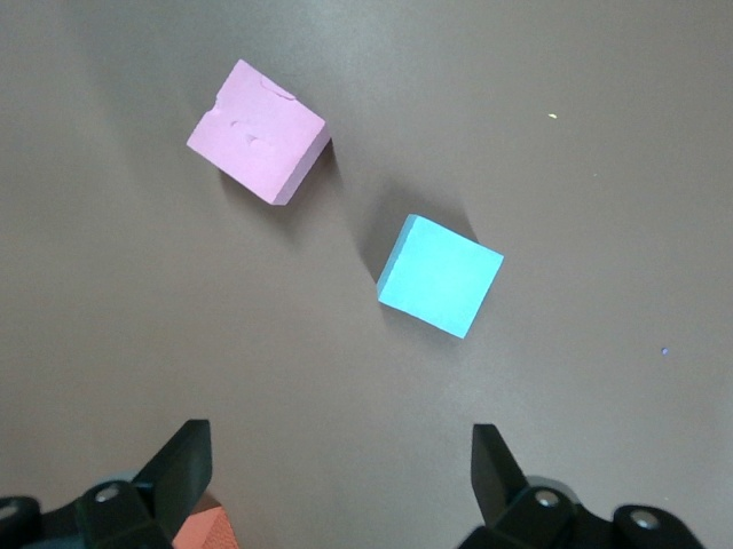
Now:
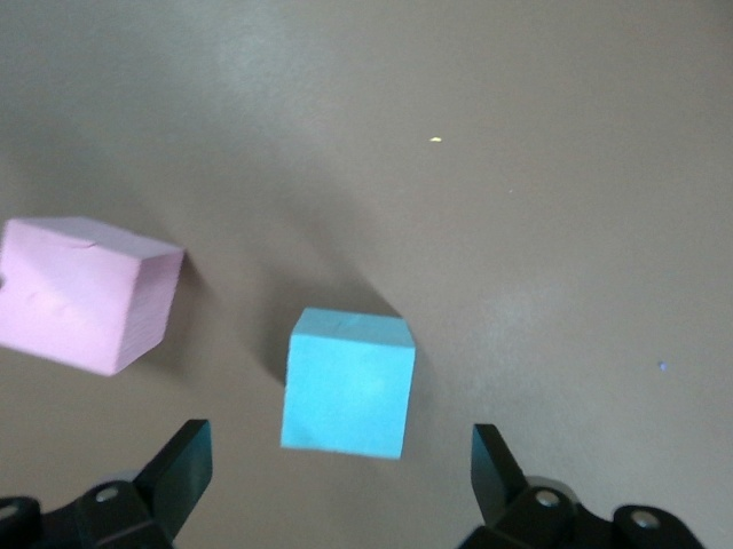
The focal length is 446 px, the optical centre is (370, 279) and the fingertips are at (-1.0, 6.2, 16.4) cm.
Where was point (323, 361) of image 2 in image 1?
[431, 244]
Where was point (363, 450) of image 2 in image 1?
[439, 323]
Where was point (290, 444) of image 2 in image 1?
[385, 301]
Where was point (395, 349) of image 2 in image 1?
[490, 252]
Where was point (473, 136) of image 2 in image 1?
[581, 122]
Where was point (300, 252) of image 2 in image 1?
[418, 169]
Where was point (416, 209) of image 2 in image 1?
[519, 165]
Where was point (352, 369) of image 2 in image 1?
[452, 258]
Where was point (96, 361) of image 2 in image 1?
[263, 189]
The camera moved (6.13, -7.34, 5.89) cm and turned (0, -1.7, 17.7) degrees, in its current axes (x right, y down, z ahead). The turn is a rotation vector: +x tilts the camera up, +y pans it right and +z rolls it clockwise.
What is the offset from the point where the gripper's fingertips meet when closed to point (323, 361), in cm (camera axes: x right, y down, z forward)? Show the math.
In image 1: (431, 244)
Lens distortion: small
Corrected for the turn = (431, 244) rotated by (0, 1.7, -17.7) degrees = (431, 225)
Parallax in y = 225 − 361 = -136 px
Pixels from centre = 225 − 279 = -54 px
Depth = (focal length × move down − pixels from centre × move ahead) ÷ parallax = (446 × (-7.34) − (-54) × 5.89) ÷ (-136) = (-3273.64 − (-318.06)) ÷ (-136) = -2955.58 ÷ (-136) = 21.7 cm
Right of the camera = (x − centre x) × depth ÷ focal length = (323 − 370) × 21.7 ÷ 446 = -2.3 cm
Down from the camera = (y − centre y) × depth ÷ focal length = (361 − 279) × 21.7 ÷ 446 = 4.0 cm
From the fingertips = (right, down, depth) − fingertips = (-2.3, 4.0, 21.7) − (-1.0, 6.2, 16.4) = (-1.3, -2.2, 5.3) cm
Is that point where the fingertips would close? no
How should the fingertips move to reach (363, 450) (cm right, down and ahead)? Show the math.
In image 1: (439, 323)
Lens distortion: small
Corrected for the turn = (439, 323) rotated by (0, 1.7, -17.7) degrees = (463, 298)
Parallax in y = 298 − 450 = -152 px
Pixels from centre = 298 − 279 = 19 px
Depth = (focal length × move down − pixels from centre × move ahead) ÷ parallax = (446 × (-7.34) − 19 × 5.89) ÷ (-152) = (-3273.64 − 111.91) ÷ (-152) = -3385.55 ÷ (-152) = 22.3 cm
Right of the camera = (x − centre x) × depth ÷ focal length = (363 − 370) × 22.3 ÷ 446 = -0.3 cm
Down from the camera = (y − centre y) × depth ÷ focal length = (450 − 279) × 22.3 ÷ 446 = 8.6 cm
From the fingertips = (right, down, depth) − fingertips = (-0.3, 8.6, 22.3) − (-1.0, 6.2, 16.4) = (0.7, 2.4, 5.9) cm
Is that point where the fingertips would close? no
